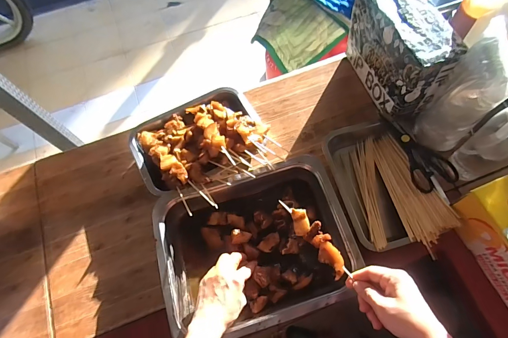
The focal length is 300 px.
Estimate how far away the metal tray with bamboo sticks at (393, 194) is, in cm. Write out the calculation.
Edges: (328, 135), (431, 254)
Real size ≈ 31.5 cm
Apparent size = √((431 − 328)² + (254 − 135)²) = 157 px
Depth = focal length × real size ÷ apparent size = 300 × 31.5 ÷ 157 = 60.2 cm
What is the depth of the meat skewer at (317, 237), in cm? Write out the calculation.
Edges: (280, 200), (351, 277)
Real size ≈ 16.2 cm
Apparent size = √((351 − 280)² + (277 − 200)²) = 105 px
Depth = focal length × real size ÷ apparent size = 300 × 16.2 ÷ 105 = 46.3 cm
